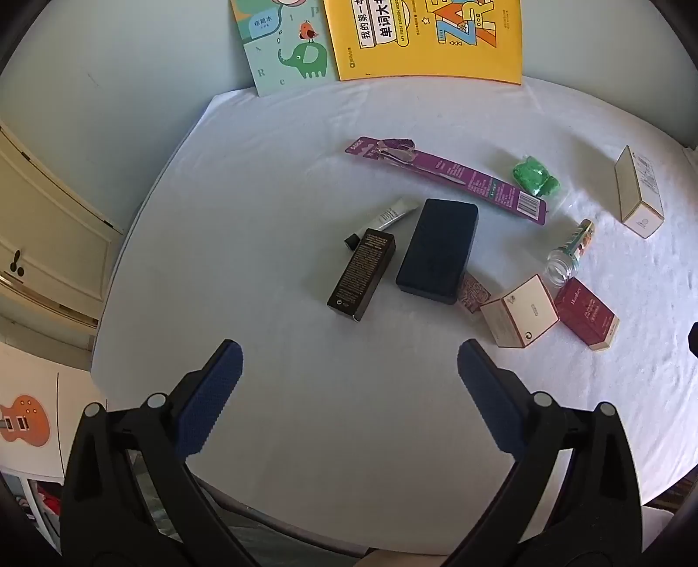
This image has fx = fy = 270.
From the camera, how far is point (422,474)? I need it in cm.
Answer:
16.6
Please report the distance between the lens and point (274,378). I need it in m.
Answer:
0.224
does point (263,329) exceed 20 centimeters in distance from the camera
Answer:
yes
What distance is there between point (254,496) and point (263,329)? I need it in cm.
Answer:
17.3
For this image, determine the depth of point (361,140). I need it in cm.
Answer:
29.6
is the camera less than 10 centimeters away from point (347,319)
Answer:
no
